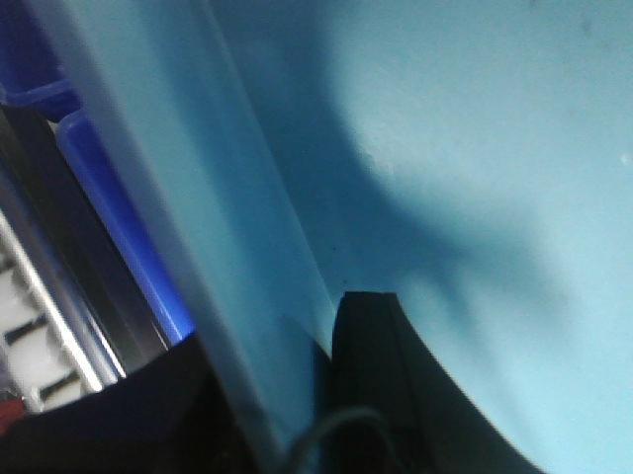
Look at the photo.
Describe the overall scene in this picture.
A smooth light blue surface with a raised edge, like the inside of a bin, fills most of the view, with soft shadows across it. Dark gripper parts show at the bottom. On the left are darker blue containers and a blurry strip of metallic and white shapes.
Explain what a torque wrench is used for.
It is used to tighten bolts or nuts to a specific torque.
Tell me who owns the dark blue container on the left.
Can't tell from the photo.
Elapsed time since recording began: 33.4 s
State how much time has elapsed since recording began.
33.4 s have elapsed since recording began.
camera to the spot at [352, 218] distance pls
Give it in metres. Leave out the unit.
0.140
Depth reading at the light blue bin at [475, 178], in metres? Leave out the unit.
0.132
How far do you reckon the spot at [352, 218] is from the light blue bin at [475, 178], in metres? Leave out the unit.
0.035
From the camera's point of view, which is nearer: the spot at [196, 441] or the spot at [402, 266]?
spot at [196, 441]
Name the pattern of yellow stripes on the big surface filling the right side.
No stripes; it's plain light blue.
